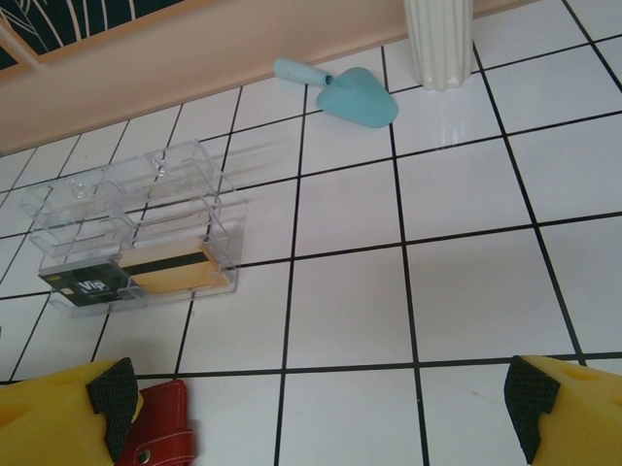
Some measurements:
Of the gold-tan card near 173,272 and point 168,42, which has the smaller depth?
Answer: the gold-tan card near 173,272
How distant is the dark card near 89,286 from the gold-tan card near 173,272? Roughly is fine.
Answer: 10 centimetres
Find the distance between point 131,395 and the camera. Roughly is fine.
Answer: 9 centimetres
In terms of distance to the camera, which is greater: point 495,255 or the dark card near 89,286?
Answer: the dark card near 89,286
Find the depth of point 381,418. Roughly is fine.
Answer: 25 centimetres
depth from camera for point 537,350
Roughly is fine.
Answer: 25 centimetres
Let me know the depth of point 165,353. Roughly is fine.
Answer: 34 centimetres
